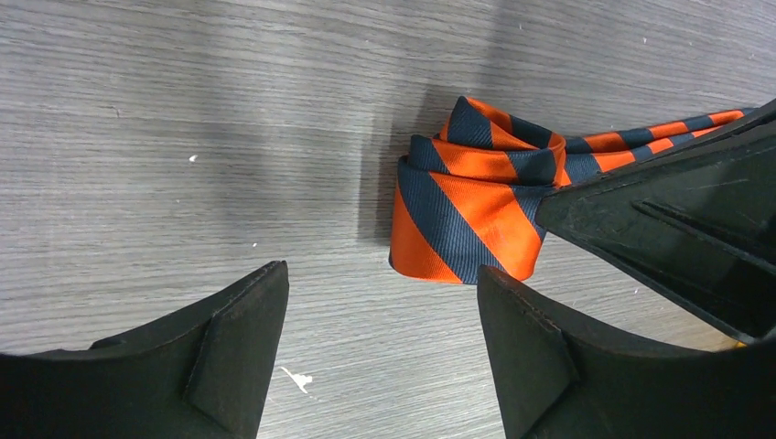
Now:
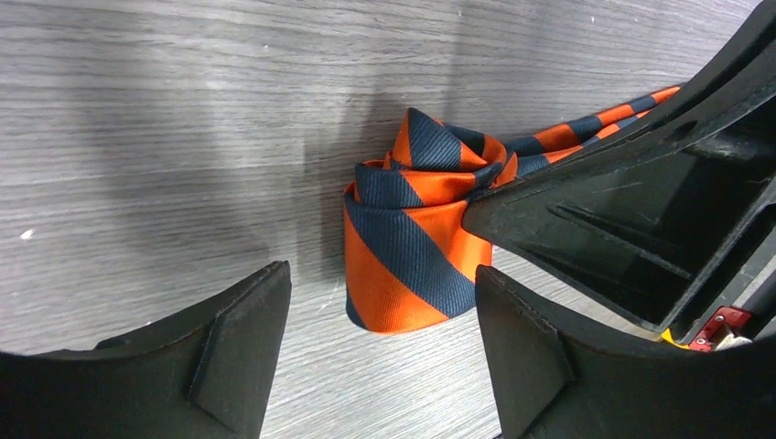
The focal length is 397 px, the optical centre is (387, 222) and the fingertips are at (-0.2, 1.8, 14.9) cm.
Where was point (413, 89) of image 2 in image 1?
[476, 85]
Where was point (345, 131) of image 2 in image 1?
[420, 113]
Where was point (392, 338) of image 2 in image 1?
[441, 306]
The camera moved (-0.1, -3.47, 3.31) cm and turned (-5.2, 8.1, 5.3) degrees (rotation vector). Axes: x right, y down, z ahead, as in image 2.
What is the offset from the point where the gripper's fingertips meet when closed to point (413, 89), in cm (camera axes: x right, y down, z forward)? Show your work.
Match in image 1: (476, 85)
Lens distortion: small
With the camera's turn undone = (476, 85) rotated by (5.2, -8.1, -5.3) degrees = (406, 41)
Disparity in y = 41 − 89 = -48 px
Pixels from centre = 41 − 222 = -181 px
Depth = (focal length × move down − pixels from centre × move ahead) ÷ disparity = (397 × (-3.47) − (-181) × 3.31) ÷ (-48) = (-1377.59 − (-599.11)) ÷ (-48) = -778.48 ÷ (-48) = 16.2 cm
Right of the camera = (x − centre x) × depth ÷ focal length = (413 − 387) × 16.2 ÷ 397 = 1.1 cm
Down from the camera = (y − centre y) × depth ÷ focal length = (89 − 222) × 16.2 ÷ 397 = -5.4 cm
From the fingertips = (right, down, depth) − fingertips = (1.1, -5.4, 16.2) − (-0.2, 1.8, 14.9) = (1.3, -7.2, 1.3) cm
Between the fingers? no
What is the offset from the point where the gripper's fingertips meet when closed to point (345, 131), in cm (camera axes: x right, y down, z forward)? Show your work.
Match in image 1: (420, 113)
Lens distortion: small
With the camera's turn undone = (420, 113) rotated by (5.2, -8.1, -5.3) degrees = (352, 73)
Disparity in y = 73 − 131 = -58 px
Pixels from centre = 73 − 222 = -149 px
Depth = (focal length × move down − pixels from centre × move ahead) ÷ disparity = (397 × (-3.47) − (-149) × 3.31) ÷ (-58) = (-1377.59 − (-493.19)) ÷ (-58) = -884.4 ÷ (-58) = 15.2 cm
Right of the camera = (x − centre x) × depth ÷ focal length = (345 − 387) × 15.2 ÷ 397 = -1.6 cm
Down from the camera = (y − centre y) × depth ÷ focal length = (131 − 222) × 15.2 ÷ 397 = -3.5 cm
From the fingertips = (right, down, depth) − fingertips = (-1.6, -3.5, 15.2) − (-0.2, 1.8, 14.9) = (-1.4, -5.3, 0.3) cm
Between the fingers? no
